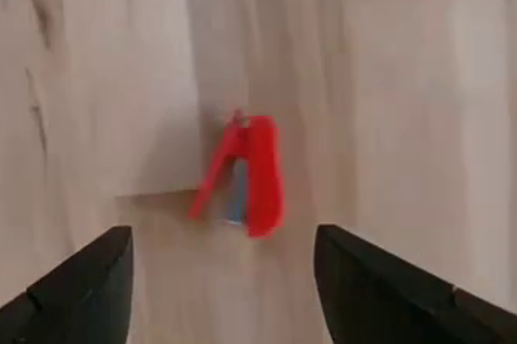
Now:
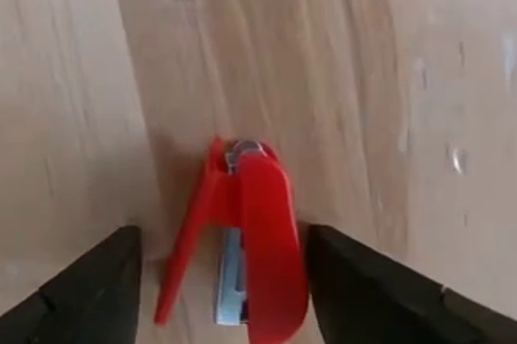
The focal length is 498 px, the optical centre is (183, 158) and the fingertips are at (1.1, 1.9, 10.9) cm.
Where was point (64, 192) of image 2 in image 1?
[142, 135]
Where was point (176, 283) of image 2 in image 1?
[204, 189]
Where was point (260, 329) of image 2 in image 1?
[253, 226]
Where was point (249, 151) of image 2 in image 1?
[257, 123]
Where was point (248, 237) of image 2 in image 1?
[251, 171]
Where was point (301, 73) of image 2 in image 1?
[292, 80]
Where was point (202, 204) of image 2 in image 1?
[225, 150]
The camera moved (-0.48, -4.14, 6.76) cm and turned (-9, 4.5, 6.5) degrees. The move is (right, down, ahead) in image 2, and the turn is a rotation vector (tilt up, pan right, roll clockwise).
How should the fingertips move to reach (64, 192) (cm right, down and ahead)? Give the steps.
In image 1: (142, 135)
Lens distortion: small
Corrected for the turn = (142, 135) rotated by (9, -4.5, -6.5) degrees = (94, 62)
Disparity in y = 62 - 192 = -130 px
Pixels from centre = 62 - 158 = -96 px
Depth = (focal length * move down - pixels from centre * move ahead) / disparity = (498 * (-4.14) - (-96) * 6.76) / (-130) = (-2061.72 - (-648.96)) / (-130) = -1412.76 / (-130) = 10.9 cm
Right of the camera = (x - centre x) * depth / focal length = (64 - 183) * 10.9 / 498 = -2.6 cm
Down from the camera = (y - centre y) * depth / focal length = (192 - 158) * 10.9 / 498 = 0.7 cm
From the fingertips = (right, down, depth) - fingertips = (-2.6, 0.7, 10.9) - (1.1, 1.9, 10.9) = (-3.7, -1.2, 0.0) cm
Between the fingers? maybe
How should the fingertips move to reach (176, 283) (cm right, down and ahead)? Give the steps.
In image 1: (204, 189)
Lens distortion: small
Corrected for the turn = (204, 189) rotated by (9, -4.5, -6.5) degrees = (164, 110)
Disparity in y = 110 - 283 = -173 px
Pixels from centre = 110 - 158 = -48 px
Depth = (focal length * move down - pixels from centre * move ahead) / disparity = (498 * (-4.14) - (-48) * 6.76) / (-173) = (-2061.72 - (-324.48)) / (-173) = -1737.24 / (-173) = 10.0 cm
Right of the camera = (x - centre x) * depth / focal length = (176 - 183) * 10.0 / 498 = -0.1 cm
Down from the camera = (y - centre y) * depth / focal length = (283 - 158) * 10.0 / 498 = 2.5 cm
From the fingertips = (right, down, depth) - fingertips = (-0.1, 2.5, 10.0) - (1.1, 1.9, 10.9) = (-1.2, 0.6, -0.9) cm
Between the fingers? yes
